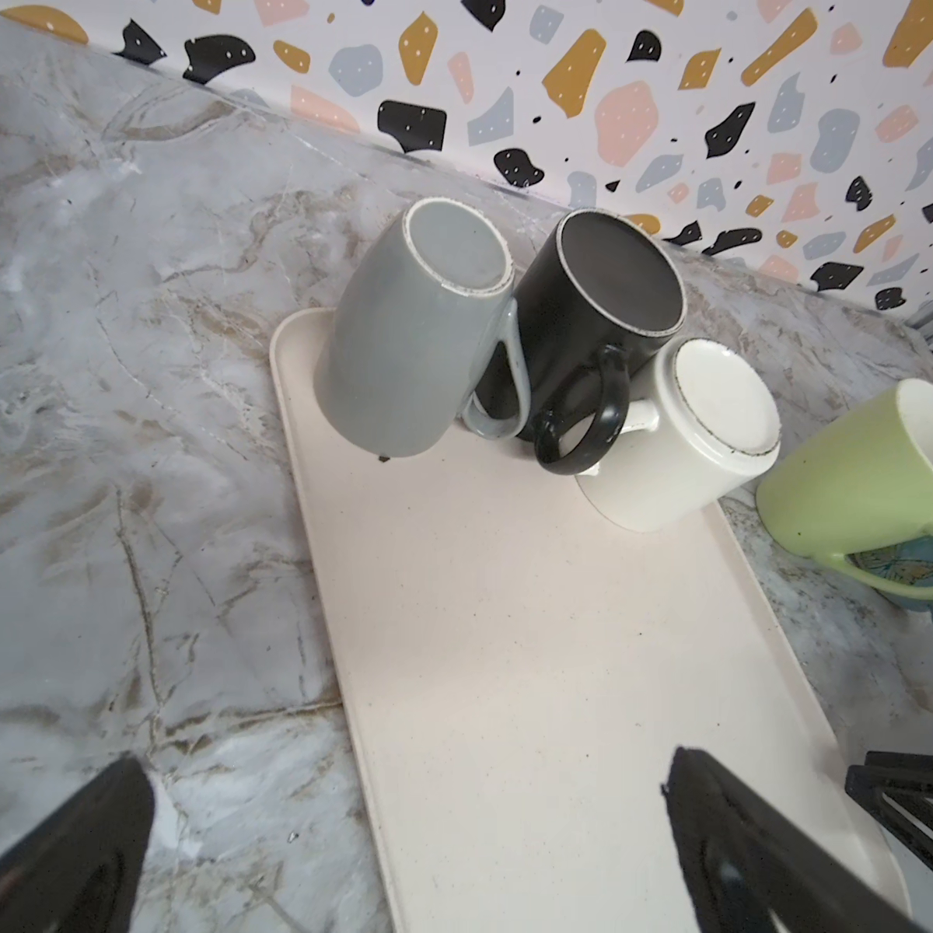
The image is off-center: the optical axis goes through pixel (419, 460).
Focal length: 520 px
Prompt: What are the components, in inches, of the vector that starts at the fingertips and ends at the black mug? Use camera axes x right, y down, z forward.
Response: [3.4, -5.2, 5.8]

Prompt: What are the components, in inches, of the vector that starts at the fingertips and ends at the cup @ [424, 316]? Use camera axes x right, y down, z forward.
Response: [0.2, -4.5, 4.6]

